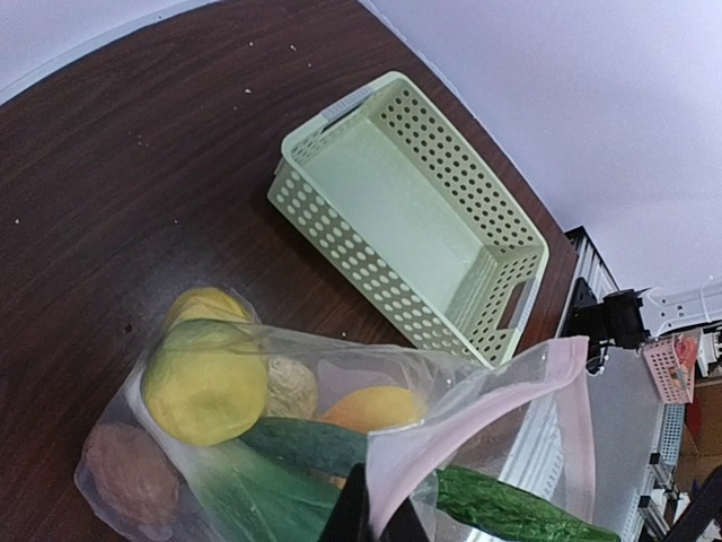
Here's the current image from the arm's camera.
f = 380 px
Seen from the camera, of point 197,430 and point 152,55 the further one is point 152,55.
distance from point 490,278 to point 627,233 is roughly 41.3 centimetres
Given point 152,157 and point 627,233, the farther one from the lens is point 627,233.
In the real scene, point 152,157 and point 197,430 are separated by 25.5 centimetres, point to point.
